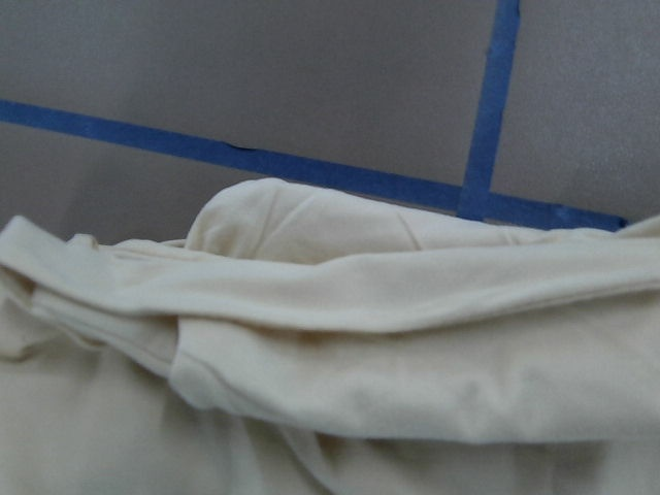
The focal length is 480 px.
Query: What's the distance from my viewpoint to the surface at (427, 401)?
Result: About 13.5 cm.
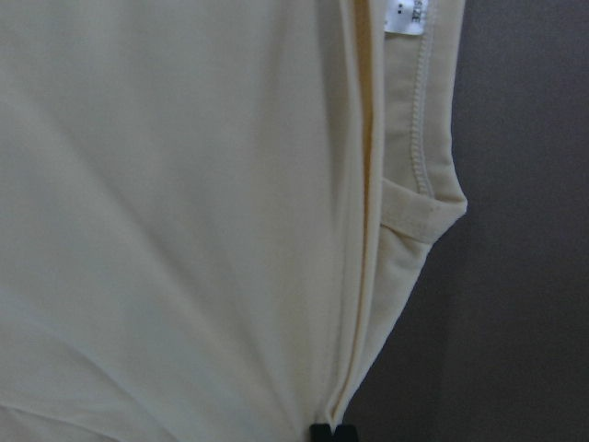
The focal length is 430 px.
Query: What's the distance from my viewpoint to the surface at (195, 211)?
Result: About 18.3 cm.
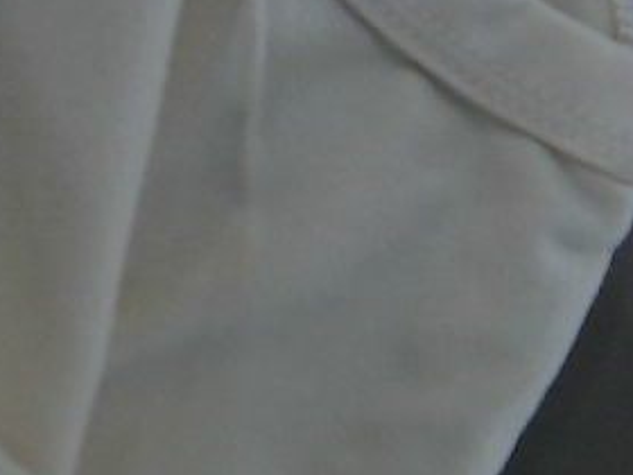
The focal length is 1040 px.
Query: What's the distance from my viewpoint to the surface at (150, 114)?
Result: About 13.6 cm.
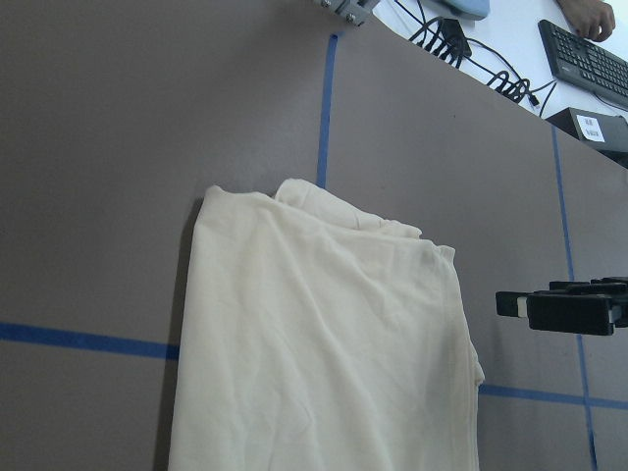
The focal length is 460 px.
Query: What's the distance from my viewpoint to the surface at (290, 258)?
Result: About 37.2 cm.
